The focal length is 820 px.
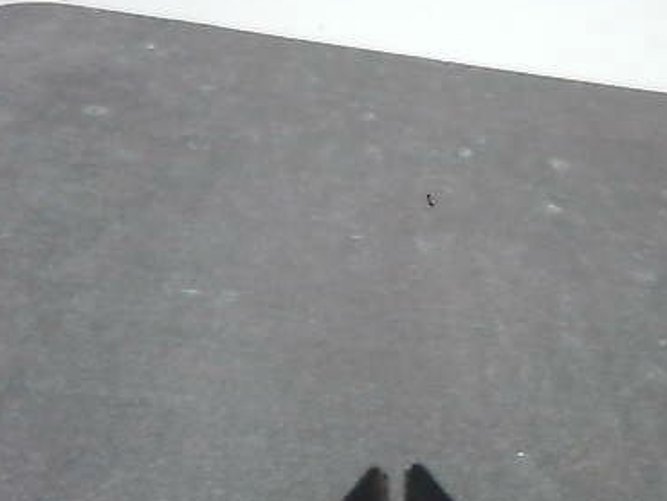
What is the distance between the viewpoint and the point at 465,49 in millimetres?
700

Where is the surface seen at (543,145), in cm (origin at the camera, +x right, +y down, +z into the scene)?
(14.9, -7.5, 57.5)

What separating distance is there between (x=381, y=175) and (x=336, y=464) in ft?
0.802

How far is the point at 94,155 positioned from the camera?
18.71 inches

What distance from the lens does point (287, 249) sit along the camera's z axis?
0.411 meters

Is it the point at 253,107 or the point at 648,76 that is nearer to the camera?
the point at 253,107

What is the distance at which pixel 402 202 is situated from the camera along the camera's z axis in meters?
0.472

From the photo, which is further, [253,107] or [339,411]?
[253,107]

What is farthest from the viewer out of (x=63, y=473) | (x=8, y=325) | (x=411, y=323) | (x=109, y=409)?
(x=411, y=323)

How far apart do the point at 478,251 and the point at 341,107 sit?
0.661ft

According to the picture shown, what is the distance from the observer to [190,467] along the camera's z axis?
0.917 ft

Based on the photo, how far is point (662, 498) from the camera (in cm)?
28.8

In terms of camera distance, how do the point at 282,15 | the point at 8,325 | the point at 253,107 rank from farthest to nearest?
the point at 282,15 > the point at 253,107 > the point at 8,325

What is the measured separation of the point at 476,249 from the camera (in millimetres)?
433

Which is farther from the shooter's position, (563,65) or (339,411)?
(563,65)

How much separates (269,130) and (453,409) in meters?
0.274

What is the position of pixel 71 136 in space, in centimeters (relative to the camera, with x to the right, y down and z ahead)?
(-15.1, -6.6, 49.3)

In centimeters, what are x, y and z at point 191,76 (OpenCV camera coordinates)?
(-10.0, -12.4, 60.3)

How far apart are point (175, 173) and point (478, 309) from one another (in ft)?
0.624

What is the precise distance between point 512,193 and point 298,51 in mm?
267

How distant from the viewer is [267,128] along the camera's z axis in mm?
540

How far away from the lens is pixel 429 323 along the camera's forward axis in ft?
1.211

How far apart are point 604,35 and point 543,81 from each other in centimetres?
6.3
